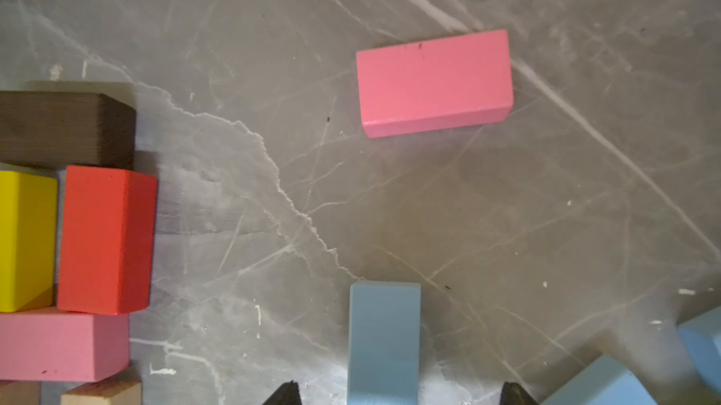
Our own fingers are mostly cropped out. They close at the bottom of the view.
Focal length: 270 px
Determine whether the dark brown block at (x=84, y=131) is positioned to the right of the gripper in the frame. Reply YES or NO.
NO

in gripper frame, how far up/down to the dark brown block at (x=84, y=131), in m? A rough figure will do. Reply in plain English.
The TCP, moving up or down in gripper coordinates to center on the dark brown block at (x=84, y=131), needs to go 0.08 metres up.

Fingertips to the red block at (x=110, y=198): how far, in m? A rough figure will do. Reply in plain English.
Measured at the fingertips, my distance to the red block at (x=110, y=198) is 0.14 metres.

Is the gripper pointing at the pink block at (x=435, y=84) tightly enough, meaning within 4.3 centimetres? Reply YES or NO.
NO

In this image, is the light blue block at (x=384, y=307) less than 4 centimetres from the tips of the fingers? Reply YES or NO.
YES

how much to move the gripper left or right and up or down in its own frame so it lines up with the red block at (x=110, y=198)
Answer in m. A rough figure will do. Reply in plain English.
In the tool frame, pointing the fingers straight at the red block at (x=110, y=198) calls for a shift of 0.12 metres left and 0.05 metres up.

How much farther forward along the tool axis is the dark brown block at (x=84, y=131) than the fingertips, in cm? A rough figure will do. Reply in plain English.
Measured along the approach axis, the fingertips are short of the dark brown block at (x=84, y=131) by 6 centimetres.

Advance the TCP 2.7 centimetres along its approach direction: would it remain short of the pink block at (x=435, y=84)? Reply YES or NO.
YES

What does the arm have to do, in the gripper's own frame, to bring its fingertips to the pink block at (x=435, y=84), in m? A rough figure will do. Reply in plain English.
In the gripper's frame, the offset from the fingertips to the pink block at (x=435, y=84) is 0.02 metres right, 0.09 metres up and 0.06 metres forward.

